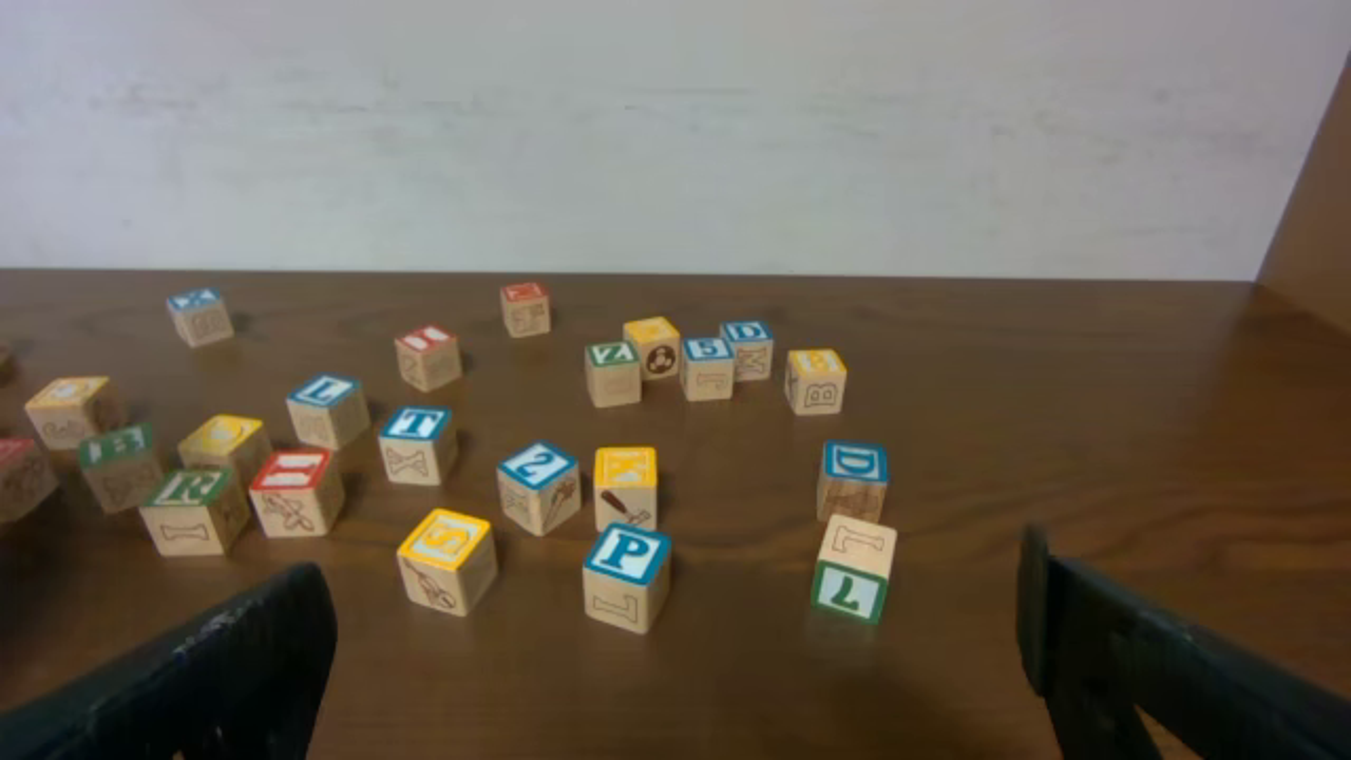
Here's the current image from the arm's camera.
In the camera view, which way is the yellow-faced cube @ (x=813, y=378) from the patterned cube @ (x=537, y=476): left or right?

right

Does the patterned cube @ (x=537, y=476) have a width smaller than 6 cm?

Yes

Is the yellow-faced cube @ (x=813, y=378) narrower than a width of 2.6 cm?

No

